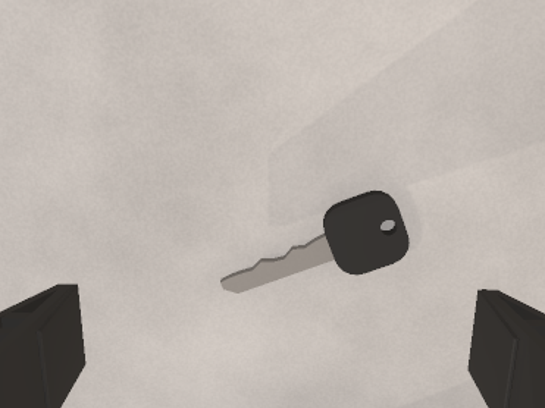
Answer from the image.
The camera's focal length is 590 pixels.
Q1. The key near column 338, row 242 — depth?
A1. 0.144m

Q2. For this image, determine the depth of point column 439, row 148.
A2. 0.140m

Q3. What distance is there between the key near column 338, row 242 and point column 107, row 396?
A3. 0.078m

Q4. delta depth point column 107, row 396 vs point column 231, row 9?
A4. 0.031m

Q5. Give me the direct distance from point column 293, row 134 to point column 193, row 87.
A5. 0.026m

Q6. What is the true 3D distance from point column 260, row 59 to point column 231, row 9?
A6. 0.013m

Q7. For this image, is point column 193, row 87 less than 0.2m away from the camera? True or false?
A7. True

Q8. Guess how far point column 293, row 134 is from the lens.
A8. 0.140m

